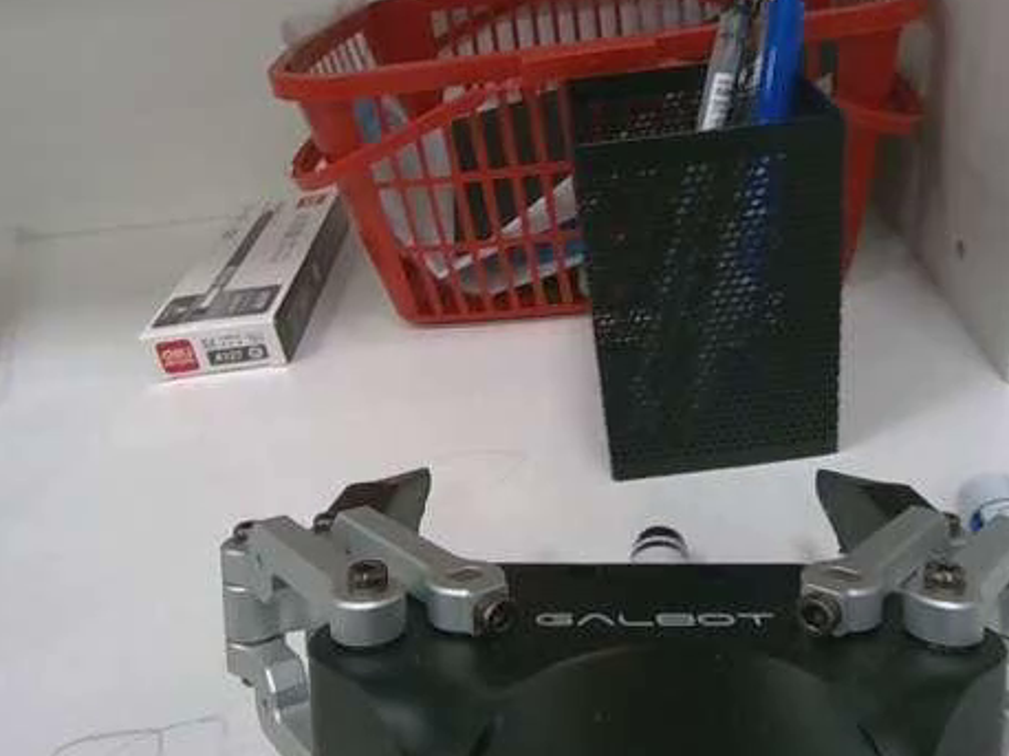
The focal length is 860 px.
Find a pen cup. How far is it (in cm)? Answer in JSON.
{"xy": [712, 228], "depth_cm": 23.4}
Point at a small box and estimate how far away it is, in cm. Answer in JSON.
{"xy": [236, 311], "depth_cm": 35.9}
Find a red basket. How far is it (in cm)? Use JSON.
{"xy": [432, 102], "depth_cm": 31.4}
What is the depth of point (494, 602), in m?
0.121
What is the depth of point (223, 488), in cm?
29.3
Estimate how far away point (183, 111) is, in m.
0.494
